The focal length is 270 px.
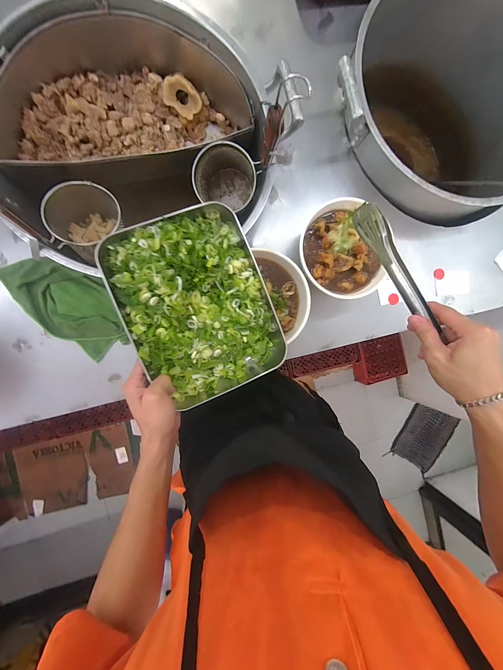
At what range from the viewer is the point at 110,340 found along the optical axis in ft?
1.658

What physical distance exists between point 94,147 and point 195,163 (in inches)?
9.12

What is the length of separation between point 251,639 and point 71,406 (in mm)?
480

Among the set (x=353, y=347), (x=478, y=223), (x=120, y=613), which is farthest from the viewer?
(x=353, y=347)

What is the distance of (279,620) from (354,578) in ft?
0.195

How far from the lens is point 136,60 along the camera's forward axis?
55.0 cm

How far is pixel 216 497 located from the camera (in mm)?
293

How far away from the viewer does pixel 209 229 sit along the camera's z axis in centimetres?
38.3

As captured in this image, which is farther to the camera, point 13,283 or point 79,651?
point 13,283

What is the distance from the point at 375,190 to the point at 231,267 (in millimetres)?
407

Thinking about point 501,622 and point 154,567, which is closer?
point 501,622

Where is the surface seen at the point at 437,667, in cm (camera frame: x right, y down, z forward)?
(10.1, 18.0, 14.4)

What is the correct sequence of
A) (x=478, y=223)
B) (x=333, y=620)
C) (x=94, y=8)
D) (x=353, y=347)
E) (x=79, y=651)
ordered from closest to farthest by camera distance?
1. (x=333, y=620)
2. (x=79, y=651)
3. (x=94, y=8)
4. (x=478, y=223)
5. (x=353, y=347)

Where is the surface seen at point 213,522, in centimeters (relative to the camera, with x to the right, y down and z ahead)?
(-3.8, 18.6, 26.3)

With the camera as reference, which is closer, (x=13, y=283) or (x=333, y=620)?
(x=333, y=620)

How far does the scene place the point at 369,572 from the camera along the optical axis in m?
0.193

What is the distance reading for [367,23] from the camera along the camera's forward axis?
0.474 metres

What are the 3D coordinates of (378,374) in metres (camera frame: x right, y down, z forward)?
(0.724, 0.228, 1.517)

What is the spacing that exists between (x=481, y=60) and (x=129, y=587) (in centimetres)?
122.1

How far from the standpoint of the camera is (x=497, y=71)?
2.049ft

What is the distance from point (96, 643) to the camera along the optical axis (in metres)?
0.246

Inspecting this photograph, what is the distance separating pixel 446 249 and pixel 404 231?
4.44 inches

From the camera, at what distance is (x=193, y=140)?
1.909 feet
